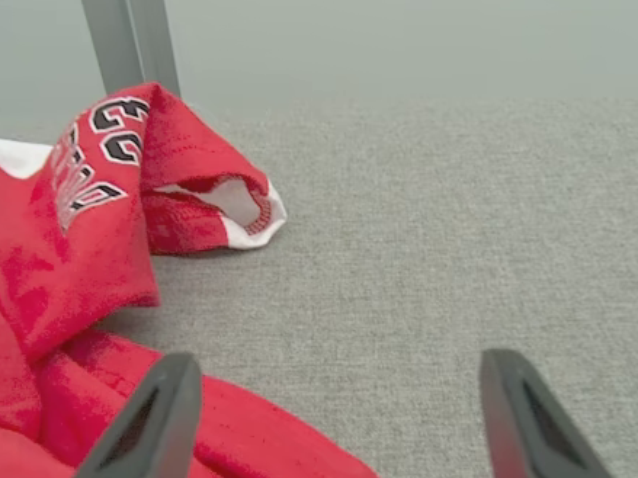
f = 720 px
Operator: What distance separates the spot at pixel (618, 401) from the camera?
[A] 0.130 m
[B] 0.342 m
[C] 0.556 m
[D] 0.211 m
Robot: D
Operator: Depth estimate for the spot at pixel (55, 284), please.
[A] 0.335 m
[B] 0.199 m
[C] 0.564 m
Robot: B
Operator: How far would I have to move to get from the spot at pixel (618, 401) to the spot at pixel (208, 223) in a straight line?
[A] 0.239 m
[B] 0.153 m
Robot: B
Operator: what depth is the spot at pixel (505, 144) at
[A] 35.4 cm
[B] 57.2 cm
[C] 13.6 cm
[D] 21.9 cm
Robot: A
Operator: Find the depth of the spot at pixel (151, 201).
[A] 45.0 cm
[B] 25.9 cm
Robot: B
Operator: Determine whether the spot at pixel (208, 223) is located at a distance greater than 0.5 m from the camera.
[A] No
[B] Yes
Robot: A
